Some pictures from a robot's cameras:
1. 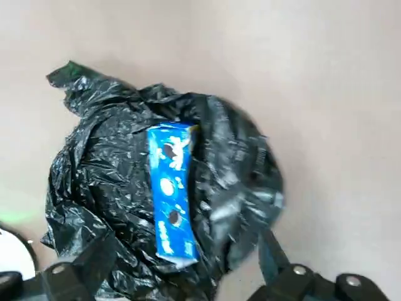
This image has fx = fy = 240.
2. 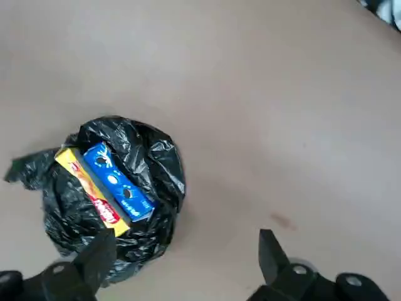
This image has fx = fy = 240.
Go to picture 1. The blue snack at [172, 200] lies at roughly 30.4 centimetres from the camera.
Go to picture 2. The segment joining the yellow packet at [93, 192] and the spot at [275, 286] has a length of 45.3 centimetres.
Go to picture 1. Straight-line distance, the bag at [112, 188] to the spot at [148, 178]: 7.2 centimetres.
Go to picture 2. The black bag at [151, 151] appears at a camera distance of 50.2 centimetres.
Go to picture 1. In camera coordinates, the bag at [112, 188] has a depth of 39.6 centimetres.
